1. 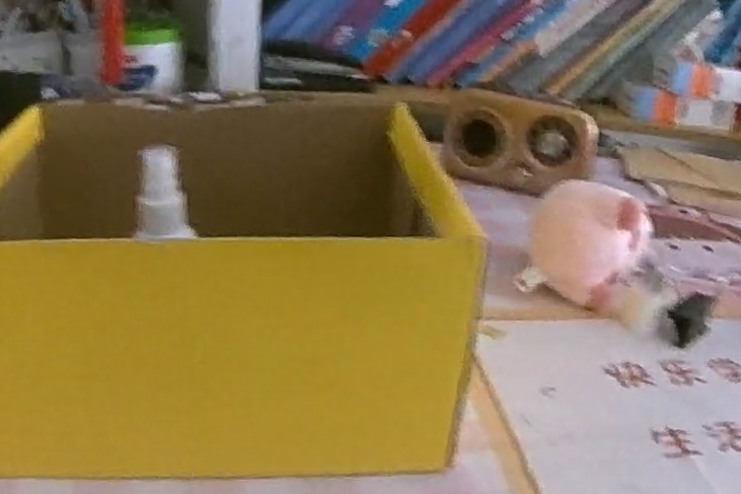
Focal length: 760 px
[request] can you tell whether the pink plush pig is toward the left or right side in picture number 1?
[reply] Right.
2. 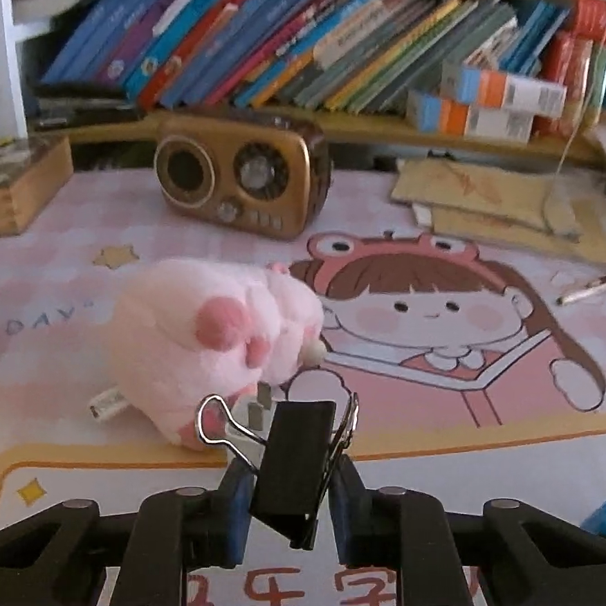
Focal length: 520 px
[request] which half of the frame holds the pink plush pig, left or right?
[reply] Left.
